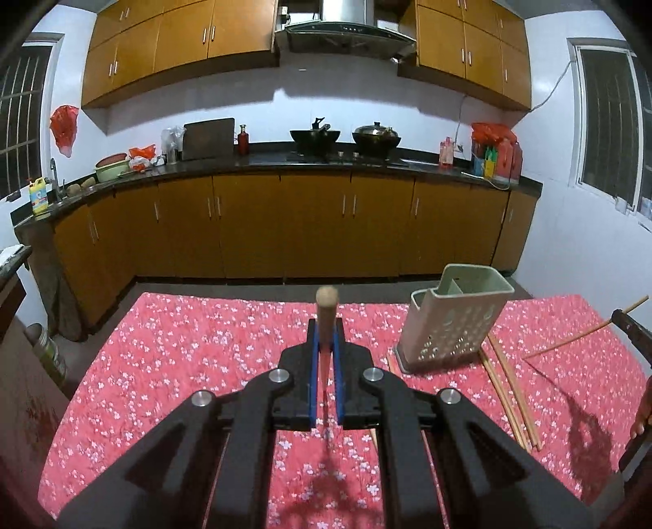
- more distant: the kitchen cabinets at pixel <289, 224> or the pale green perforated utensil holder at pixel <451, 318>: kitchen cabinets
- more distant: point <409, 189> or the red floral cloth at pixel <183, 346>: point <409, 189>
- more distant: point <489, 255> or point <294, 461>: point <489, 255>
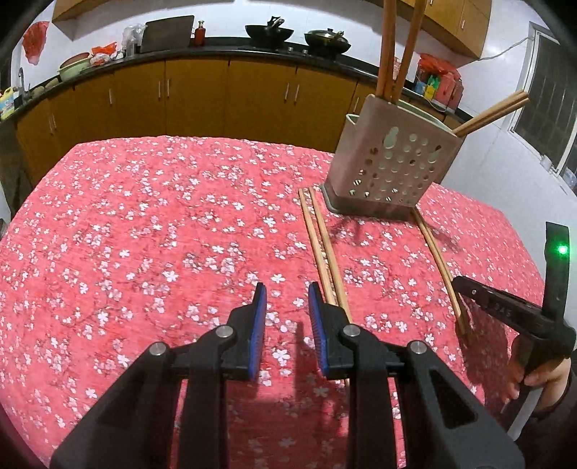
- more distant: the beige perforated utensil holder at pixel <391, 162> or point <261, 422>: beige perforated utensil holder at pixel <391, 162>
- more distant: the table at pixel <126, 235> or point <326, 52>: point <326, 52>
- more distant: point <368, 102> or point <327, 81>: point <327, 81>
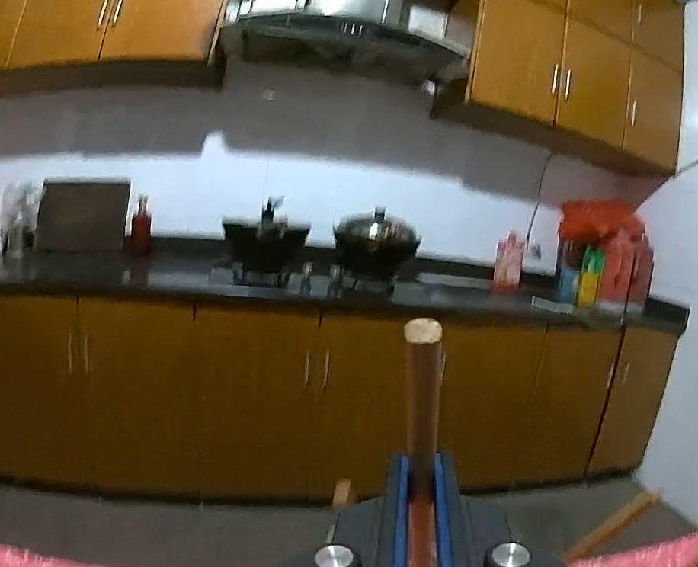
- more distant: point <656, 0> or point <154, 373>: point <656, 0>
- more distant: point <430, 249> or point <485, 408>: point <430, 249>
- more distant: point <26, 344> or point <670, 344>: point <670, 344>
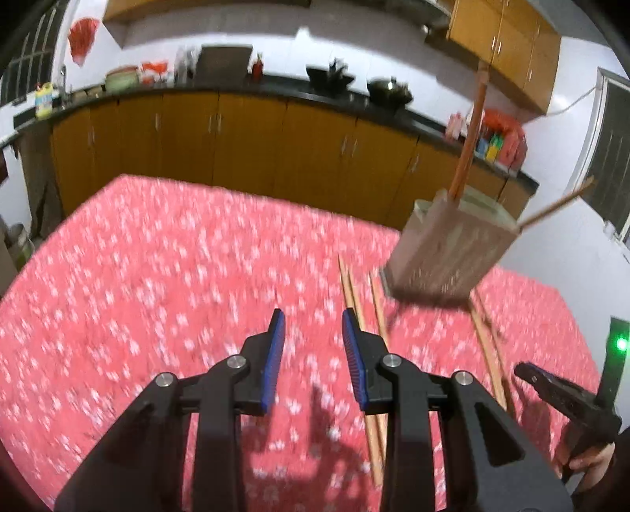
- more distant: the red floral tablecloth at pixel <157, 275> or point <418, 138>: point <418, 138>
- more distant: the grey perforated utensil holder at pixel <452, 244> or point <493, 197>: point <493, 197>
